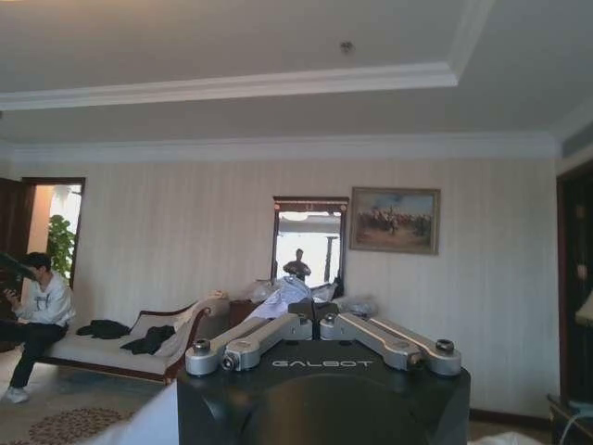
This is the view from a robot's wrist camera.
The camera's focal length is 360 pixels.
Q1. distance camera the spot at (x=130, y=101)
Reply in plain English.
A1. 3.07m, roughly.

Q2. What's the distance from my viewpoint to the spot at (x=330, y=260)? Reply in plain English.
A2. It's roughly 3.50m from the lens.

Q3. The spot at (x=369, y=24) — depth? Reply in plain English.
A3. Depth: 2.10m.

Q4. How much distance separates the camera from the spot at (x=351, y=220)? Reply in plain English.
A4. Looks like 3.53m.

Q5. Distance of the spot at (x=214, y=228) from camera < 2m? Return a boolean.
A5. false

